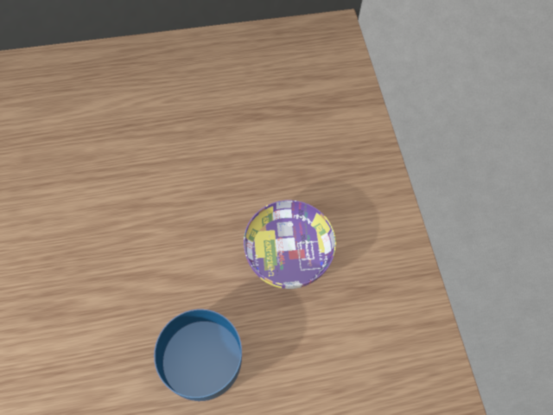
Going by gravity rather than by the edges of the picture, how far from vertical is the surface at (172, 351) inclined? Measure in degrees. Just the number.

90

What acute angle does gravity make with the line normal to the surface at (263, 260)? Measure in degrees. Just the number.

0

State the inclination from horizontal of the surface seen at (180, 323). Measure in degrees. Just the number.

87

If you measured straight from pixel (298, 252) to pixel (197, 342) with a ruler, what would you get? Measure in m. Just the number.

0.166

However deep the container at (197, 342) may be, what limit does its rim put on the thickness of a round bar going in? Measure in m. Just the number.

0.093

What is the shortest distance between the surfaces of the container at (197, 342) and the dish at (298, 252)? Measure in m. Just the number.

0.066

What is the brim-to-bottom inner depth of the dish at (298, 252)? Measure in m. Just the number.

0.031

